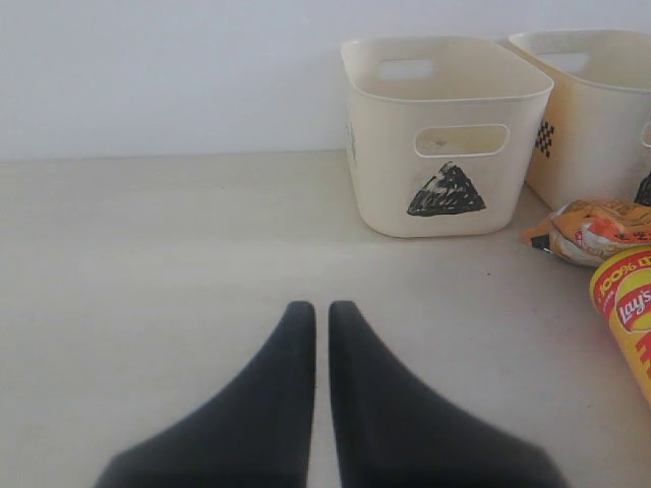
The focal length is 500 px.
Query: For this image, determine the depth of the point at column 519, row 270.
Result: 452 mm
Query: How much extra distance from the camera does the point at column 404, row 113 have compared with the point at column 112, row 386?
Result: 55 mm
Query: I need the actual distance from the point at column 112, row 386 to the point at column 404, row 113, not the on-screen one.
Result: 299 mm
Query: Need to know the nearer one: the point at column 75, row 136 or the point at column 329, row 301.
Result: The point at column 329, row 301
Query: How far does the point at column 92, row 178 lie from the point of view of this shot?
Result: 633 mm
